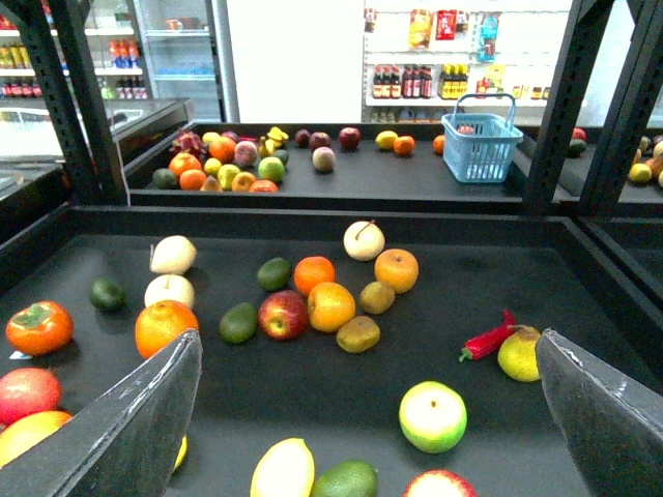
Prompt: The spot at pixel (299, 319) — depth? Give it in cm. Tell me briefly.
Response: The spot at pixel (299, 319) sits 67.1 centimetres from the camera.

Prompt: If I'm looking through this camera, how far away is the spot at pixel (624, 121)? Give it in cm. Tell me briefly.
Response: The depth of the spot at pixel (624, 121) is 86.5 centimetres.

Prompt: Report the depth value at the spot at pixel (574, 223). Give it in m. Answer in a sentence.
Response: The spot at pixel (574, 223) lies at roughly 0.985 metres from the camera.

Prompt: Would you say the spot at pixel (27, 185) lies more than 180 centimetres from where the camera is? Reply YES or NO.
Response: NO.

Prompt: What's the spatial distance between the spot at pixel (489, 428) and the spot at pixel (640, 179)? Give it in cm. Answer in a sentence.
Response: Measured point to point, the spot at pixel (489, 428) and the spot at pixel (640, 179) are 121.9 centimetres apart.

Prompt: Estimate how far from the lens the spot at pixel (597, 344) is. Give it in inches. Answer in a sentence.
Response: The spot at pixel (597, 344) is at a depth of 27.0 inches.

